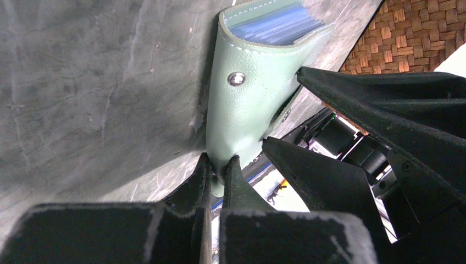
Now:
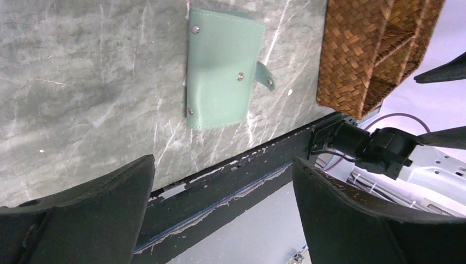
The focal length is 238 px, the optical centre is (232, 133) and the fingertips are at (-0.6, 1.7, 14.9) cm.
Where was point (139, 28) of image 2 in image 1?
[126, 48]
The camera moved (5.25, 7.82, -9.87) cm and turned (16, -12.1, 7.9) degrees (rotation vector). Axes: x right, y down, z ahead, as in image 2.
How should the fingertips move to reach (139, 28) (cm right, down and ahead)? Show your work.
Match in image 1: (126, 48)
Lens distortion: small
With the camera's turn undone = (126, 48) rotated by (-16, 12.1, -7.9) degrees = (180, 131)
Shift in y = 131 − 28 = 103 px
Pixels from centre = 131 − 133 = -2 px
Depth = (focal length × move down − pixels from centre × move ahead) / shift = (238 × 7.82 − (-2) × (-9.87)) / 103 = (1861.16 − 19.74) / 103 = 1841.42 / 103 = 17.9 cm
Right of the camera = (x − centre x) × depth / focal length = (139 − 232) × 17.9 / 238 = -7.0 cm
Down from the camera = (y − centre y) × depth / focal length = (28 − 133) × 17.9 / 238 = -7.9 cm
Offset = (right, down, depth) − fingertips = (-7.0, -7.9, 17.9) − (-0.6, 1.7, 14.9) = (-6.4, -9.6, 3.0) cm
Between the fingers? no
